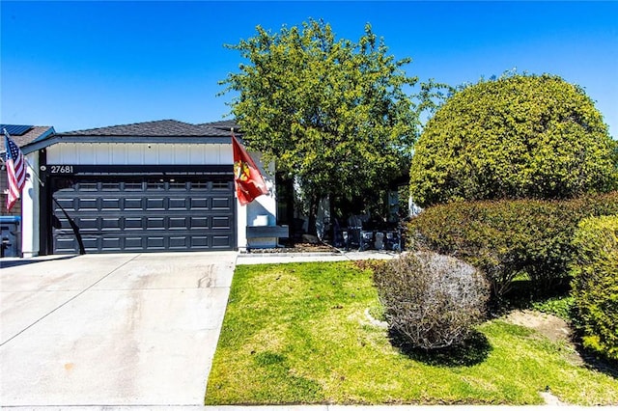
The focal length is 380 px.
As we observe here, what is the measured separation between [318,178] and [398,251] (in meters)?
3.05

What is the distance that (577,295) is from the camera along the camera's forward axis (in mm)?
4418

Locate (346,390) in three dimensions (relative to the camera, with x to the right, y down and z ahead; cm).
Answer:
(37, 182, 371)

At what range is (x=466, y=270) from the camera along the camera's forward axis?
14.5ft

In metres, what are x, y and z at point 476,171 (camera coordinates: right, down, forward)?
(2.77, -0.57, 6.21)

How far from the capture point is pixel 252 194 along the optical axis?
10.7m

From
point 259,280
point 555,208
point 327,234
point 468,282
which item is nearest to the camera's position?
point 468,282

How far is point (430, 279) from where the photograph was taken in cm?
421

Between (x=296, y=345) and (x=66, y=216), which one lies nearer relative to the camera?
(x=296, y=345)

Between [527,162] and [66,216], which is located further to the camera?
[66,216]

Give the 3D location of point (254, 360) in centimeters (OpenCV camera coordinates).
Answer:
(-63, 178, 431)

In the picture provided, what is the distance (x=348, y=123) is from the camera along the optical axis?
10.2 metres

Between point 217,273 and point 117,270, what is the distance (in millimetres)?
2482

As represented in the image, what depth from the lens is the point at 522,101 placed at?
6125mm

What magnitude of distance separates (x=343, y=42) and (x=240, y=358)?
425 inches

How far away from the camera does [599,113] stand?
6.15m

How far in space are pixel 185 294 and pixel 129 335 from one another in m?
1.73

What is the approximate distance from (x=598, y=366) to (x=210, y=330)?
187 inches

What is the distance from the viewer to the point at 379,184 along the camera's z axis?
13.1 metres

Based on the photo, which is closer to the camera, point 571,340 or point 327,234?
point 571,340

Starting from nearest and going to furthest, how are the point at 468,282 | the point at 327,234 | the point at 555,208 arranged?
the point at 468,282 → the point at 555,208 → the point at 327,234

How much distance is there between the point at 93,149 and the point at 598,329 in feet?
40.1

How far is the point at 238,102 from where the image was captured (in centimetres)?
1255
